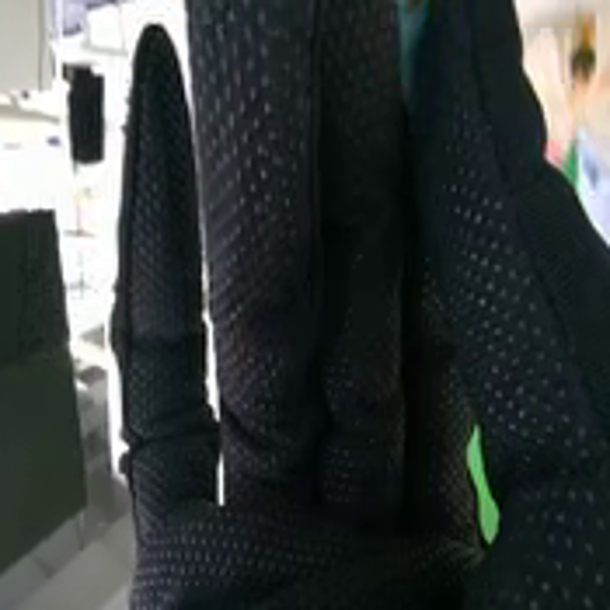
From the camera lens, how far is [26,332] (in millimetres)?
770

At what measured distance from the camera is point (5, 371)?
2.403ft

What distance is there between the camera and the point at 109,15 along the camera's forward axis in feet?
9.946

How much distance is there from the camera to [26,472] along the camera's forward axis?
762mm

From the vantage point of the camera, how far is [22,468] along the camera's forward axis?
75.5 cm

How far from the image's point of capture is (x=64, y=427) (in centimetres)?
83.6

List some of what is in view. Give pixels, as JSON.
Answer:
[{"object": "pale flower", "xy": [597, 71]}]
